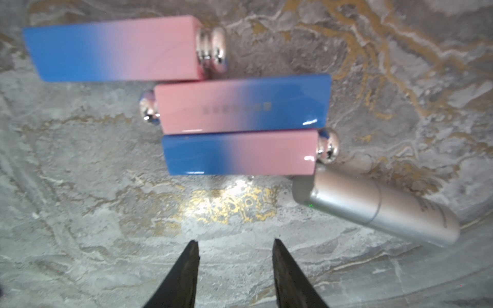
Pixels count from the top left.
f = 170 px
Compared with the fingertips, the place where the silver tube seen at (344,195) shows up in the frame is higher.
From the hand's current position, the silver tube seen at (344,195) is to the right.
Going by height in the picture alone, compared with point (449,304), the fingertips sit higher.
